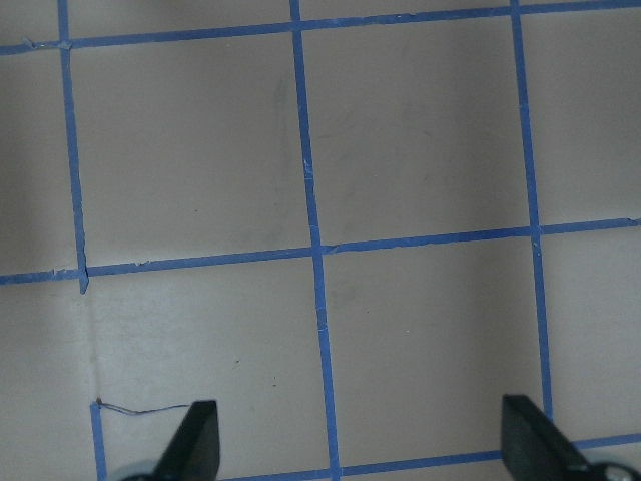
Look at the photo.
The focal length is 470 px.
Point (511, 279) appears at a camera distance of 50.6 centimeters.
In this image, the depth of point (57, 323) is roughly 48.9 centimeters.
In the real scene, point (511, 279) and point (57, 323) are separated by 48.6 centimeters, point to point.
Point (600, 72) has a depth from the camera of 50.7 centimeters.
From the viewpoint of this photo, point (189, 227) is 49.2 centimeters away.
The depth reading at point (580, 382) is 51.1 centimeters.
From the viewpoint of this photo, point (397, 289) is 50.2 centimeters away.
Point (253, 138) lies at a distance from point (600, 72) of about 38.4 centimeters.
